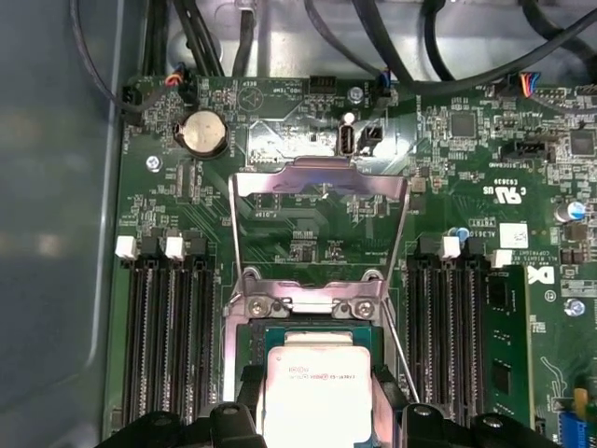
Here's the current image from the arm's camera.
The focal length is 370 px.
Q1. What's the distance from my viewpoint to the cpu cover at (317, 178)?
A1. ~12.4 centimeters

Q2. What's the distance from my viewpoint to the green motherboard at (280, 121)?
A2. ~17.6 centimeters

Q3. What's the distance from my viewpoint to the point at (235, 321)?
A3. ~16.3 centimeters

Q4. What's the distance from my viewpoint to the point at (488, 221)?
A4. ~17.2 centimeters

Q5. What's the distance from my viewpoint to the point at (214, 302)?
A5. ~16.5 centimeters

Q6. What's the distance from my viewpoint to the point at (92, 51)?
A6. ~15.3 centimeters

